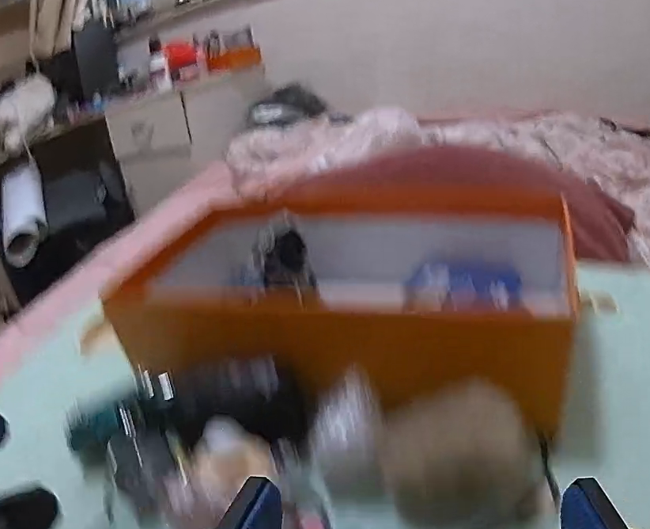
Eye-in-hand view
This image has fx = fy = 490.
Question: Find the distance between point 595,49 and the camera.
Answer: roughly 1079 millimetres

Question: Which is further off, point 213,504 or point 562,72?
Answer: point 562,72

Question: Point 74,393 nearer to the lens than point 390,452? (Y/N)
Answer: N

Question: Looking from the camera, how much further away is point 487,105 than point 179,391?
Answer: roughly 1075 millimetres

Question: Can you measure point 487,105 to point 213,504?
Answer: roughly 1344 millimetres

